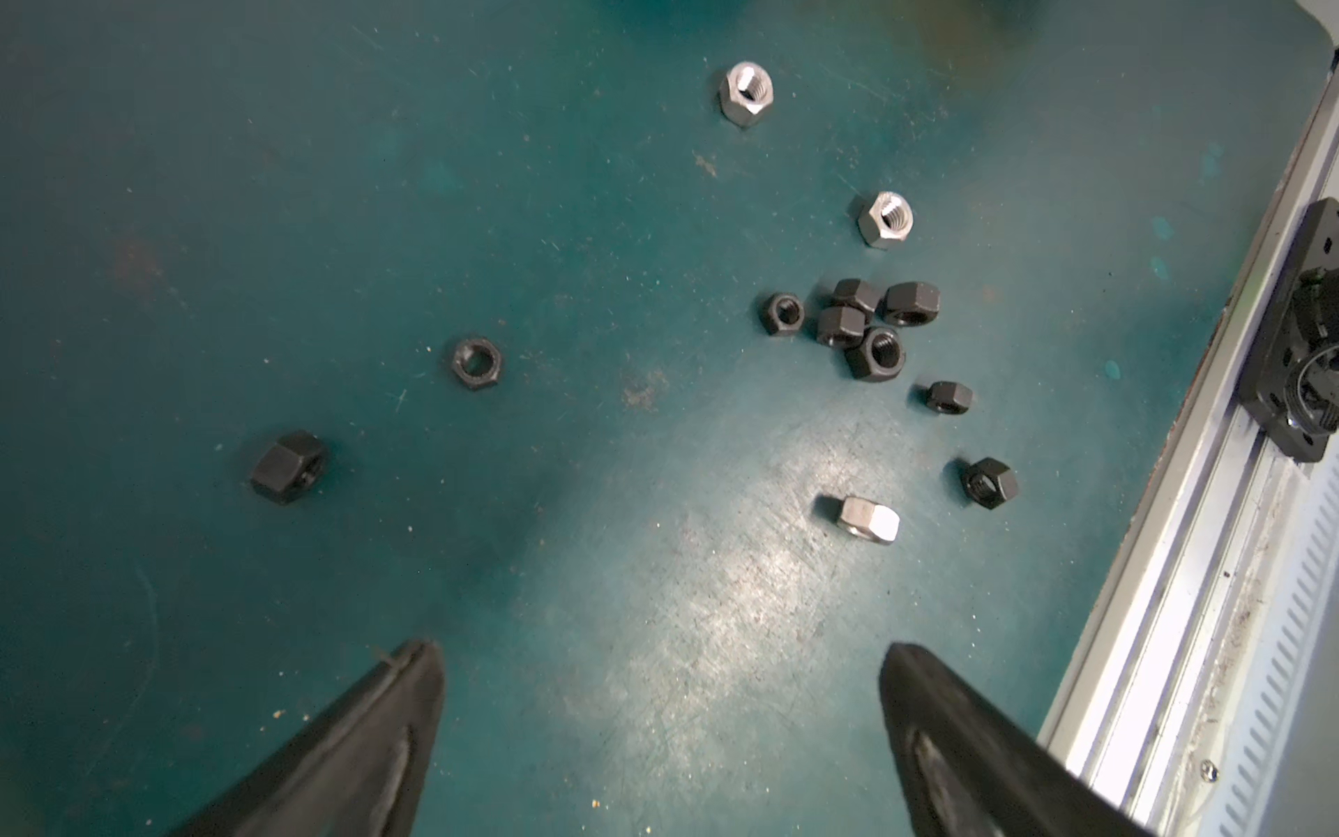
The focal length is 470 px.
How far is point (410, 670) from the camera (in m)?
0.086
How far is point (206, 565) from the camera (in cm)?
15.8
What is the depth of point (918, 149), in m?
0.264
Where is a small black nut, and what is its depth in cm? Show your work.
Position in the image: (876, 358)
Opposite edges: (850, 367), (900, 345)
Size in pixels = √((900 - 850)² + (367 - 345)²) = 55 px
Actual size ≈ 2.7 cm
Distance from the camera = focal length · actual size / size in pixels = 470 · 2.7 / 55 = 23.1 cm
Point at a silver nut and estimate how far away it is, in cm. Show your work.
Position in the image: (746, 88)
Opposite edges: (726, 116), (765, 71)
Size in pixels = √((765 - 726)² + (116 - 71)²) = 60 px
Actual size ≈ 2.9 cm
Distance from the camera = focal length · actual size / size in pixels = 470 · 2.9 / 60 = 22.7 cm
